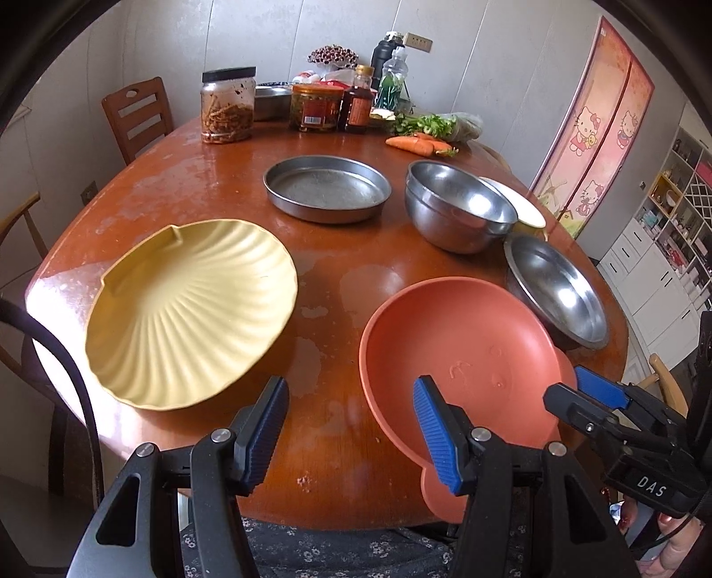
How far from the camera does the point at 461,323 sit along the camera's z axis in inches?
7.38

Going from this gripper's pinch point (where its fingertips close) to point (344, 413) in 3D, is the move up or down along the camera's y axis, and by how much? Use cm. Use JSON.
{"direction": "down", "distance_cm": 2.3}

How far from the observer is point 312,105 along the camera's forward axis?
15.32 inches

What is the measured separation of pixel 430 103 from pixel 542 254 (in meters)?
1.208

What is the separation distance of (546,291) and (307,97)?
48.7 cm

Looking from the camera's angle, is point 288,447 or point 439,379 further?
point 439,379

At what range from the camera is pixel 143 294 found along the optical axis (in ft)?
0.509

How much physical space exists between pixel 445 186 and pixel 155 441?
12.97 inches

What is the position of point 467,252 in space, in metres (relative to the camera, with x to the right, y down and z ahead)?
(0.106, -0.053, 0.233)

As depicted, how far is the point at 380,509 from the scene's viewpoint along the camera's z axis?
11.3 cm

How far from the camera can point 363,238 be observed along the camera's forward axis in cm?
24.3

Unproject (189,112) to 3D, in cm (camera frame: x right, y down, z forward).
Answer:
(-76.6, -92.8, 85.1)

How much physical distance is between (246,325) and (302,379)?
47 millimetres

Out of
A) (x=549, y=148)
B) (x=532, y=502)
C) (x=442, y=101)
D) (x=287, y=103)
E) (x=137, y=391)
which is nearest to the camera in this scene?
(x=532, y=502)

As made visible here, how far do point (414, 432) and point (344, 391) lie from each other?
0.049m

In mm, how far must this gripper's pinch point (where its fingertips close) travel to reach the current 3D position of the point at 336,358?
37

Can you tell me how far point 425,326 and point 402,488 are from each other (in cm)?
10.4

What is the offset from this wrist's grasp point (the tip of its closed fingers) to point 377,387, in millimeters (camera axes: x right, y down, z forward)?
(12, 4, 3)

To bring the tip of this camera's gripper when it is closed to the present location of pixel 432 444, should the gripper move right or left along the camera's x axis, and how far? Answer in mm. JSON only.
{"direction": "right", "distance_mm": 28}

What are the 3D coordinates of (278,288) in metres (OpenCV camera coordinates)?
(-0.046, -0.014, 0.163)

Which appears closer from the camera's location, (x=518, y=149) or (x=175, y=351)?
(x=175, y=351)

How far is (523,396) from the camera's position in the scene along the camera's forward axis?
0.519 ft

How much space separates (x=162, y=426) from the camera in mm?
116

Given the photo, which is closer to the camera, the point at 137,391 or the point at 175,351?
the point at 137,391

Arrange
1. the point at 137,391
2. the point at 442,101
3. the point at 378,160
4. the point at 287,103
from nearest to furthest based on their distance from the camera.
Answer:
the point at 137,391
the point at 378,160
the point at 287,103
the point at 442,101

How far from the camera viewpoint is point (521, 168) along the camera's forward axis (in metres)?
1.294

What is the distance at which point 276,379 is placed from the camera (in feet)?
0.349
